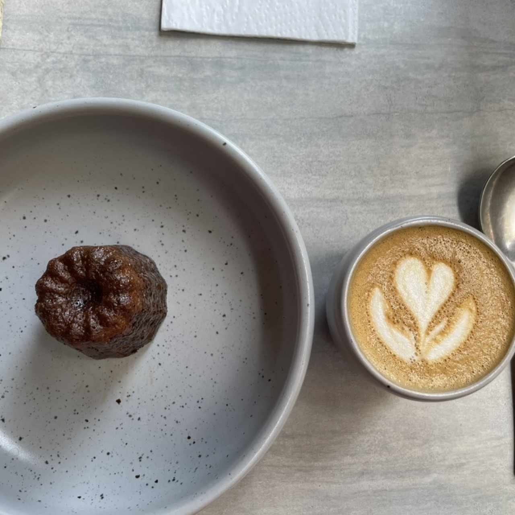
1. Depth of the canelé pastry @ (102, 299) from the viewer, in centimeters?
It's 32.6 centimeters away.
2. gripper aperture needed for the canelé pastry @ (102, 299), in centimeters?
5.1 centimeters wide.
